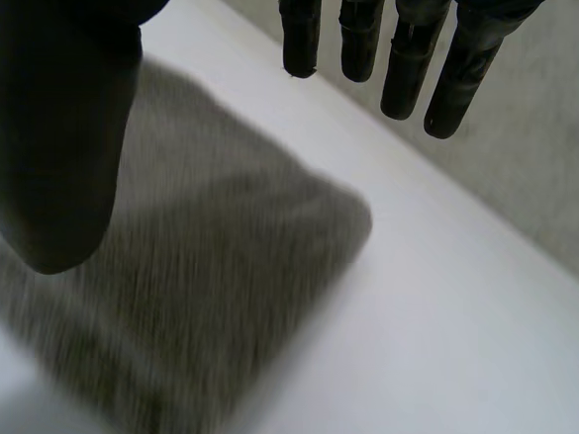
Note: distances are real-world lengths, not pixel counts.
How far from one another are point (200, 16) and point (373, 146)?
0.378 meters

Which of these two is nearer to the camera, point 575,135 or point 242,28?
point 575,135

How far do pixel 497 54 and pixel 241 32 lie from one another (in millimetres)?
424

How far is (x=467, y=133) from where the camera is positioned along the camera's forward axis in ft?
2.033

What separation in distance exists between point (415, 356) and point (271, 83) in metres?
0.438

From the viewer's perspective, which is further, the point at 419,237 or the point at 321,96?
the point at 321,96

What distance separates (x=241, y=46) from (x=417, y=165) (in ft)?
1.146

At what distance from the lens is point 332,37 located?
68.8 centimetres

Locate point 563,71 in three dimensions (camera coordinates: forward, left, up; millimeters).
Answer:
(540, -382, 203)

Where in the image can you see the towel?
[199,275]

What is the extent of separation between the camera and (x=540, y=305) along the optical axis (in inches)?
19.54

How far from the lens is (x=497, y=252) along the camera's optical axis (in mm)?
545

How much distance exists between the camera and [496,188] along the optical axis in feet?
2.033

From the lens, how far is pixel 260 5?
740mm

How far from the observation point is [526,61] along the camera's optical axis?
55.8 centimetres

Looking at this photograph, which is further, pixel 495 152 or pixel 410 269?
pixel 495 152

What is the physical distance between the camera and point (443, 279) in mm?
455

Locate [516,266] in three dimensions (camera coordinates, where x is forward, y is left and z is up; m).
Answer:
(0.541, -0.314, -0.069)
